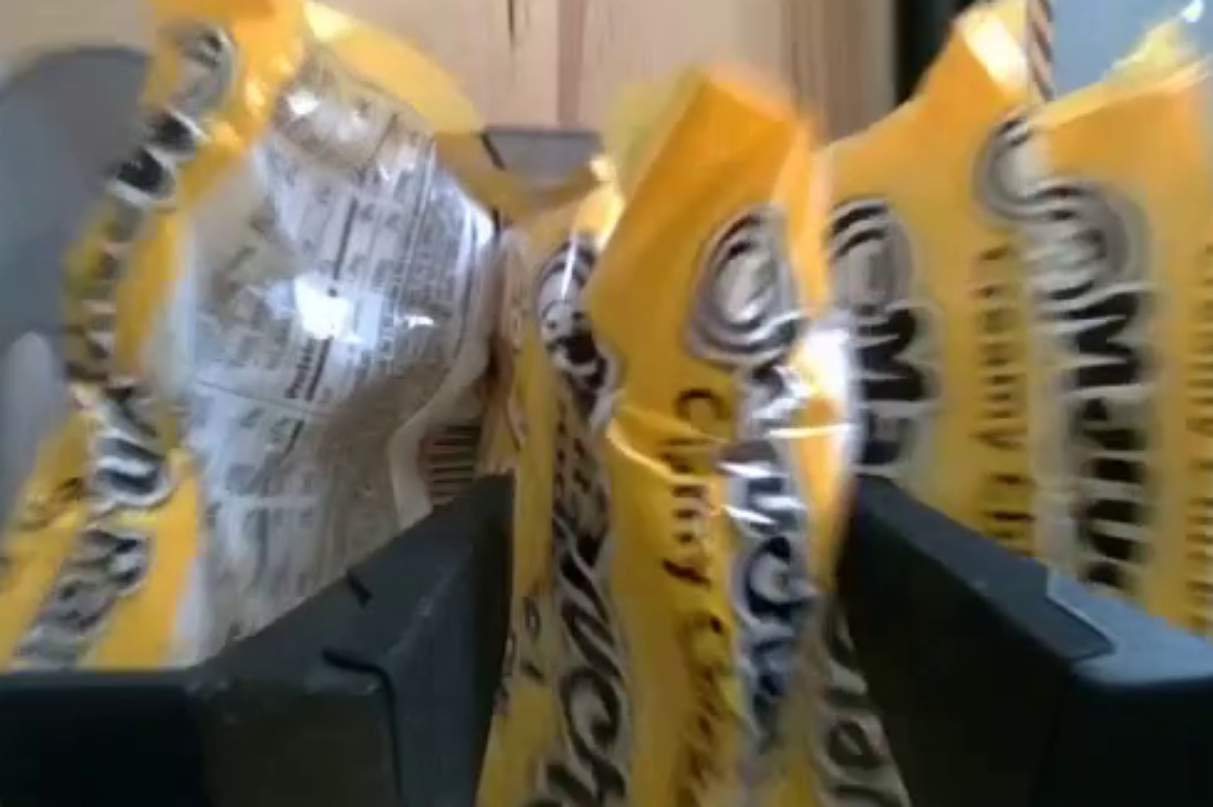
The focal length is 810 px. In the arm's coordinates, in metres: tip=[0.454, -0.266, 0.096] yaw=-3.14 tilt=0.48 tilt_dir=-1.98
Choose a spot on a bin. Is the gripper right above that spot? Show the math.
Bin: pixel (35, 295)
Going straight down, the gripper lands at: (686, 506)
Gap right in the picture ≈ -0.123 m
Gap up in the picture ≈ 0.039 m
Picture right, in the arm's axes = (cos(yaw), sin(yaw)) = (cos(-3.14), sin(-3.14)) = (-1.000, -0.002)
Picture up, in the arm's axes = (-sin(yaw), cos(yaw)) = (0.002, -1.000)
Move = gap right × picture right + gap up × picture up = -0.123 × (-1.000, -0.002) + 0.039 × (0.002, -1.000) = (0.123, -0.039) m
Target = tip + move = (0.454, -0.266) + (0.123, -0.039) = (0.577, -0.305) m
Length of the move = √(0.123² + (-0.039)²) = 0.129 m
Lined up (within 0.02 m)? 0.129 ≥ 0.02, so no
